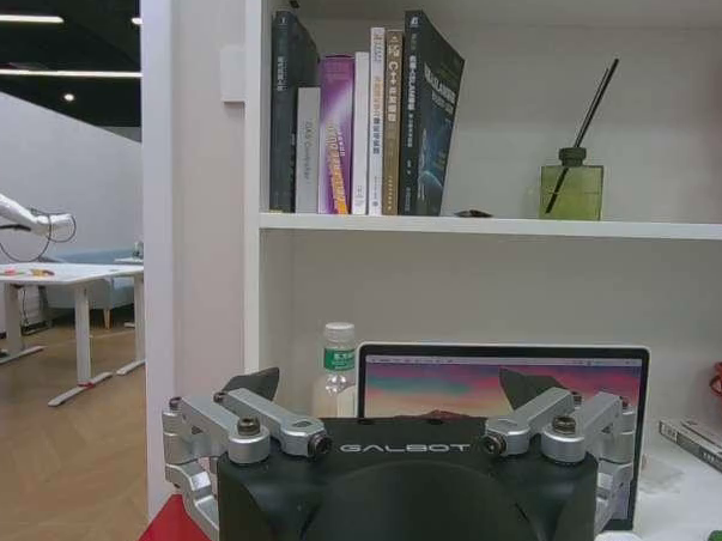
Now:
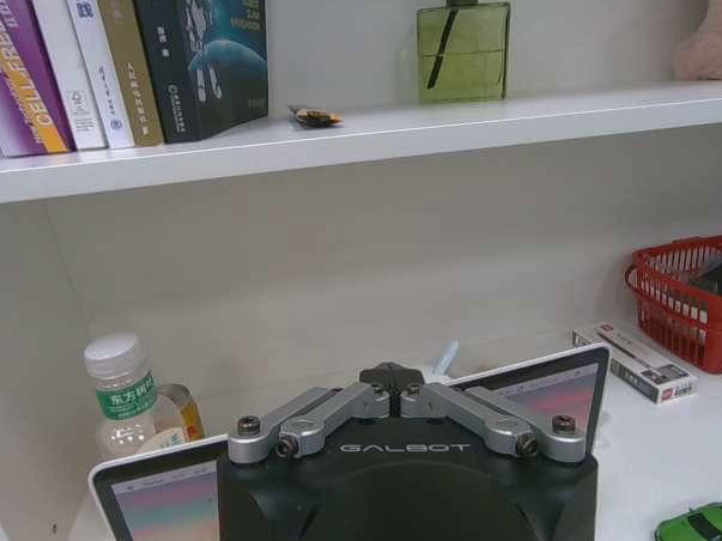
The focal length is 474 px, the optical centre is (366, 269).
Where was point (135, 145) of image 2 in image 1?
[381, 214]
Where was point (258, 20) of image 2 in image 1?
[443, 165]
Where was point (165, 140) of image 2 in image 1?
[398, 214]
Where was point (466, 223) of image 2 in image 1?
[568, 314]
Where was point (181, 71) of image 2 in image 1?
[414, 181]
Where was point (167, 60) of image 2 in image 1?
[408, 175]
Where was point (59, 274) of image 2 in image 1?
[291, 299]
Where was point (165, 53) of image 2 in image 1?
[408, 172]
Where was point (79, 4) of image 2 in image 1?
[374, 148]
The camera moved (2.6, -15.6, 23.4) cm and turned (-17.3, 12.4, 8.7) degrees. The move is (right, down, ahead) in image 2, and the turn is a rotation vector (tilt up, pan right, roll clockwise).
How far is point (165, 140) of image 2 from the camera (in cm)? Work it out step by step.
In image 1: (398, 214)
Lens distortion: small
Corrected for the turn = (398, 214) rotated by (17.3, -12.4, -8.7) degrees = (271, 61)
Shift in x = 271 - 165 = 106 px
Pixels from centre = 271 - 366 = -95 px
Depth = (focal length * move right - pixels from centre * move ahead) / shift = (474 * 2.6 - (-95) * 23.4) / 106 = (1232.4 - (-2223)) / 106 = 3455.4 / 106 = 32.6 cm
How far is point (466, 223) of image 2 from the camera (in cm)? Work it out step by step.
In image 1: (568, 314)
Lens distortion: small
Corrected for the turn = (568, 314) rotated by (17.3, -12.4, -8.7) degrees = (452, 148)
Shift in y = 148 - 223 = -75 px
Pixels from centre = 148 - 269 = -121 px
Depth = (focal length * move down - pixels from centre * move ahead) / shift = (474 * (-15.6) - (-121) * 23.4) / (-75) = (-7394.4 - (-2831.4)) / (-75) = -4563 / (-75) = 60.8 cm
